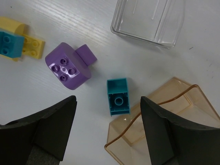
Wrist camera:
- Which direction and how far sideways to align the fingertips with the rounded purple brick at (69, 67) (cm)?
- Roughly 5.2 cm to the left.
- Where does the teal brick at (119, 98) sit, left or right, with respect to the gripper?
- Looks like right.
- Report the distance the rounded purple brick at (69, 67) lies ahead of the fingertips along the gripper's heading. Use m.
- 0.045 m from the fingertips.
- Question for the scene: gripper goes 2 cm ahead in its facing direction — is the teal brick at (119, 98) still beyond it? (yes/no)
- Yes
